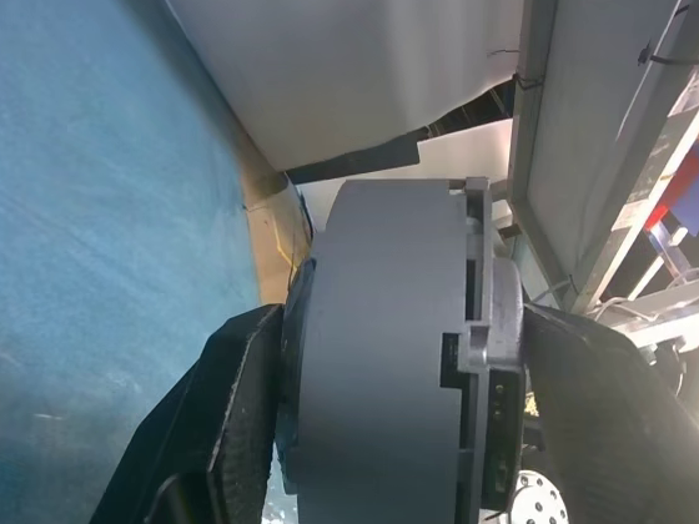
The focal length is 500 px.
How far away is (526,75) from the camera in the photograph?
723 millimetres

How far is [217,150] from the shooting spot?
0.523m

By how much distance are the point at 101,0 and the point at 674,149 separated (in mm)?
527

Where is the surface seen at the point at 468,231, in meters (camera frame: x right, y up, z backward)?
(0.025, 0.006, -0.100)

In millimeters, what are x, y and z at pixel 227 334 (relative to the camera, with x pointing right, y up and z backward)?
(-21, -13, -84)

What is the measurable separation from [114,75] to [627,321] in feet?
3.113

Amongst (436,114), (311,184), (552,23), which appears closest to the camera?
(552,23)

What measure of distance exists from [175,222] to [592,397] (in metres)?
0.324

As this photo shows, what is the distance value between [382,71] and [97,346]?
55.5cm

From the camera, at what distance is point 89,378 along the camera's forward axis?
200 mm

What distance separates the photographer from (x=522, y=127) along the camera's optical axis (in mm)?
816

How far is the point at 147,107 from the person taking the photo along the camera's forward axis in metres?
0.376

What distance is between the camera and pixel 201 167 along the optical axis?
17.91 inches

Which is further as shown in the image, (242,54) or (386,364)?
(242,54)

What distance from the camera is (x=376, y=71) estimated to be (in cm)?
65.5

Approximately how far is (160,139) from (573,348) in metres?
0.367

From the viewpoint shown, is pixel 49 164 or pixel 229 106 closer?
pixel 49 164

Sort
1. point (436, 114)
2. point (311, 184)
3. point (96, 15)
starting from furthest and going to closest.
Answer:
point (311, 184) > point (436, 114) > point (96, 15)

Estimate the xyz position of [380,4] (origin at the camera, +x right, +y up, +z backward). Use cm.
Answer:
(3.6, 30.0, -57.1)

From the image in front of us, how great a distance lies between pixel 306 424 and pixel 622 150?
1.869ft

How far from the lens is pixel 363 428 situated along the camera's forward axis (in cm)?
8.0

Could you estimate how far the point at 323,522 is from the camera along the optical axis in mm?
83

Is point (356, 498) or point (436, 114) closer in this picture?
point (356, 498)
